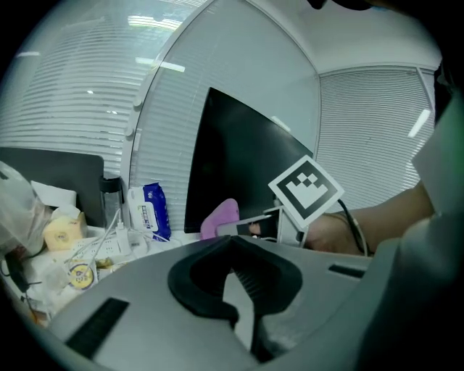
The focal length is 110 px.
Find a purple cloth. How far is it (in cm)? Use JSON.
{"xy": [226, 213], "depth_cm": 20.4}
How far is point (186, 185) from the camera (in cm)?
40.1
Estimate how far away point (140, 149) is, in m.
0.284
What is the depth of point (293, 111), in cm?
64.6
